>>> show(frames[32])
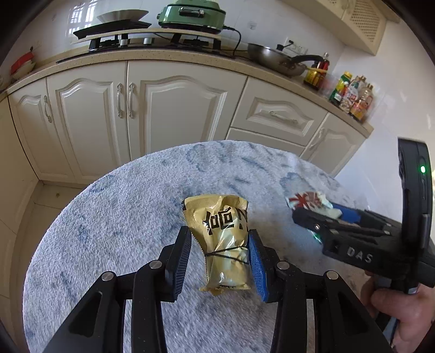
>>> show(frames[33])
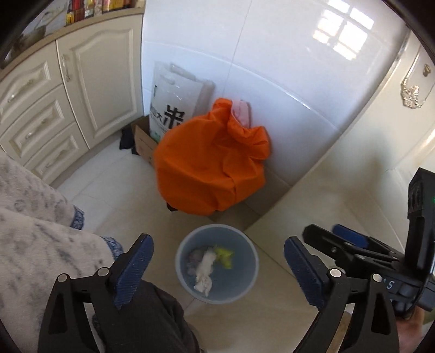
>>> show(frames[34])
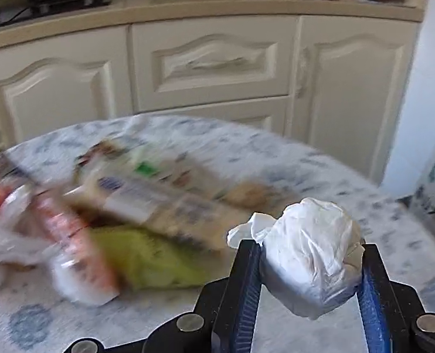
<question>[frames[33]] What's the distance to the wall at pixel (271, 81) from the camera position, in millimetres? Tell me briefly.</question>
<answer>I'd estimate 385mm.</answer>
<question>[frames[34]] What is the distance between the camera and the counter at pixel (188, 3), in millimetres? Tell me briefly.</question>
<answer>That's 763mm.</answer>
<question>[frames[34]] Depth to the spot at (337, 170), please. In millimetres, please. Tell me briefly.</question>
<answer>The spot at (337, 170) sits about 390mm away.</answer>
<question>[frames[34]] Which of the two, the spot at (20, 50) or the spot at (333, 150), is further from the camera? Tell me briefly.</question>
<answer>The spot at (333, 150) is further away.</answer>
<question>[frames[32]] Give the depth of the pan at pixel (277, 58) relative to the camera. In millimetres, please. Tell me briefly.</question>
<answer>Roughly 482mm from the viewpoint.</answer>
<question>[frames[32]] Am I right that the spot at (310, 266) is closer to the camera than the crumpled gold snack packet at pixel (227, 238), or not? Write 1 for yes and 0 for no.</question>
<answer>0</answer>
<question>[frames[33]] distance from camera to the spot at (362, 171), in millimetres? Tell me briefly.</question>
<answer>It's roughly 257mm from the lens.</answer>
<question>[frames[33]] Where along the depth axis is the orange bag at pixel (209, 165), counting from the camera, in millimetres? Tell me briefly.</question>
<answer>That's 504mm.</answer>
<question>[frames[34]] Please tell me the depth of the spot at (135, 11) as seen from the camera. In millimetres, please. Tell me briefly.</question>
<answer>Somewhere near 742mm.</answer>
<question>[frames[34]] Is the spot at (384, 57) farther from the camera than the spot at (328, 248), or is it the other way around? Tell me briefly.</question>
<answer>The spot at (384, 57) is the more distant one.</answer>
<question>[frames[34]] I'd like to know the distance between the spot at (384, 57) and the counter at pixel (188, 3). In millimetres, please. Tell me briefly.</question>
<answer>~599mm</answer>
